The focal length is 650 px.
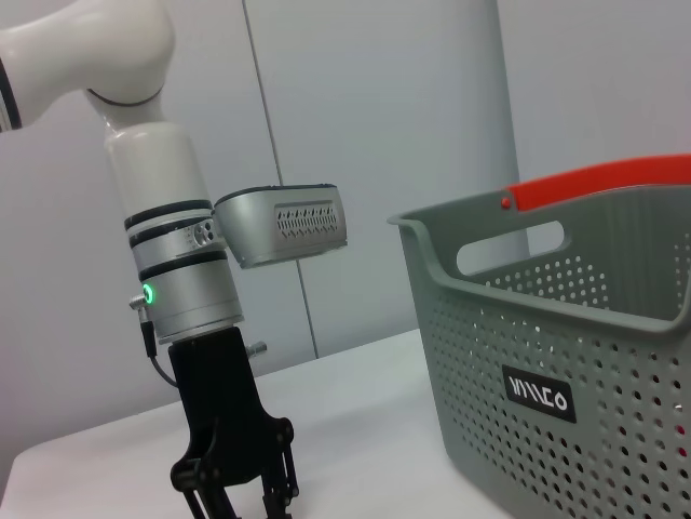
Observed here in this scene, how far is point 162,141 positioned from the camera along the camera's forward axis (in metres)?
0.464

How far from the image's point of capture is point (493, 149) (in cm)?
94.1

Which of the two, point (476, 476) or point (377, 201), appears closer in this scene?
point (476, 476)

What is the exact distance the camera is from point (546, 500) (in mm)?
385

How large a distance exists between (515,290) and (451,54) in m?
0.457

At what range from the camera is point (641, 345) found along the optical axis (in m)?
0.287

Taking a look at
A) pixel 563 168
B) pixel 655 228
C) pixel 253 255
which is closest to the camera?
pixel 253 255

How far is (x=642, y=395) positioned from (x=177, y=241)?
11.95 inches

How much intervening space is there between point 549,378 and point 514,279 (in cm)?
21.9

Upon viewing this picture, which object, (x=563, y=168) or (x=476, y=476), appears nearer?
(x=476, y=476)

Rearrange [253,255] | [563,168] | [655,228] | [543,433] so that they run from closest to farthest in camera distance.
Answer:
[543,433], [253,255], [655,228], [563,168]

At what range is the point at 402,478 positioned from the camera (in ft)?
1.699

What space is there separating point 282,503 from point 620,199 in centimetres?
37.9

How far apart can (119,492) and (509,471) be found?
355 millimetres

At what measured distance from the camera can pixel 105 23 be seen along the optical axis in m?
0.434

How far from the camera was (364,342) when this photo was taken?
91.3cm

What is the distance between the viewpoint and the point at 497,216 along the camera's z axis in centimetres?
55.5

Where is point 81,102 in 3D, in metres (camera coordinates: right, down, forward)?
(-0.312, -0.183, 0.760)

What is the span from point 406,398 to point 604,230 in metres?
0.251

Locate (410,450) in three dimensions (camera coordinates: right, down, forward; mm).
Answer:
(50, 161, 558)

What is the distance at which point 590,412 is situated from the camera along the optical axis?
1.082 ft

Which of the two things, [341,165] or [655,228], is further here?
[341,165]

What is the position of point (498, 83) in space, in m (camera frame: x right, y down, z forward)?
(0.206, -0.251, 0.929)
